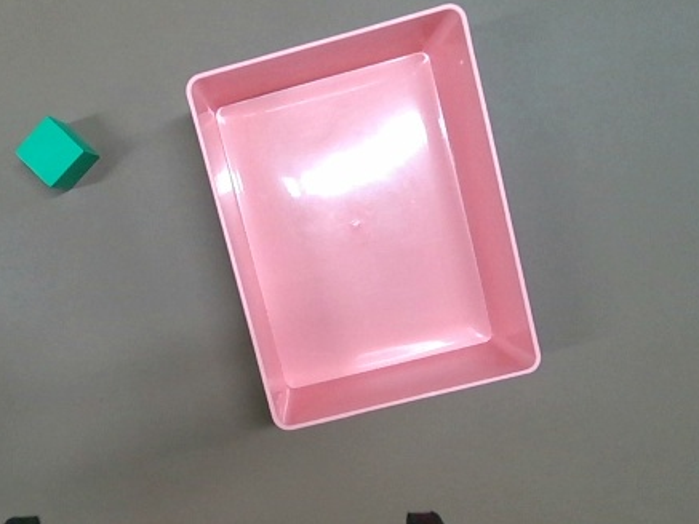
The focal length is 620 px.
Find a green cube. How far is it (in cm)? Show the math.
Location: (58, 155)
Edge pixels: (32, 132), (81, 177)
Size in the image = √((81 - 32)² + (177 - 132)²) = 67 px
Physical size ≈ 6.0 cm
Distance = focal length · physical size / size in the image = 620 · 6.0 / 67 = 55.5 cm
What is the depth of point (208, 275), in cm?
64.3
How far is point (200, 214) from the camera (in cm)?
63.6
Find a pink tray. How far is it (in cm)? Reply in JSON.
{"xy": [349, 152], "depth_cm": 62.0}
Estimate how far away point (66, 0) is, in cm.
61.6
